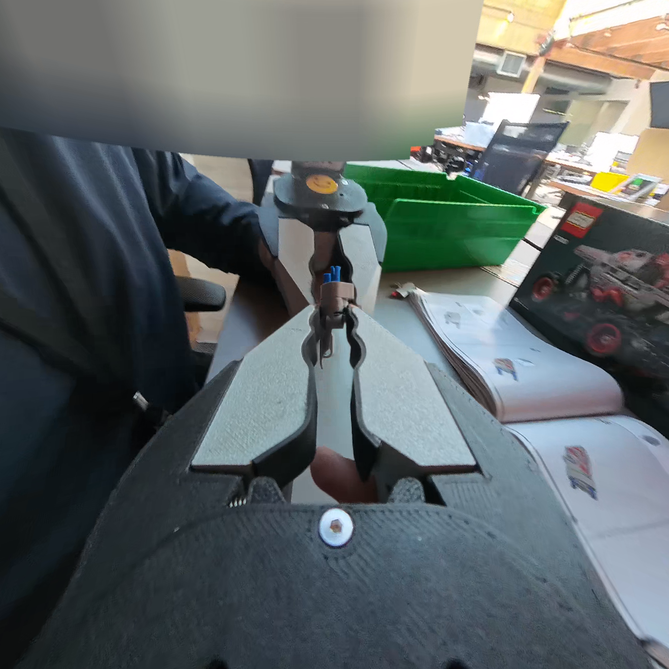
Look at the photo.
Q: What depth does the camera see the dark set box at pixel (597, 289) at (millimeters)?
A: Around 281 millimeters.
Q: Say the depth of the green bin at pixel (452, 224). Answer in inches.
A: Maybe 15.3 inches.
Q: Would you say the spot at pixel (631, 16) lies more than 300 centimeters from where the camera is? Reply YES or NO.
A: YES
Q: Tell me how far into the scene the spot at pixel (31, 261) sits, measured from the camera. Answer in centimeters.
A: It's 13.8 centimeters away.
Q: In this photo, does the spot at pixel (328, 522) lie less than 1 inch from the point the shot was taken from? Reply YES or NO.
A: NO
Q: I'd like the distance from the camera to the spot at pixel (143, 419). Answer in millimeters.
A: Approximately 214 millimeters.
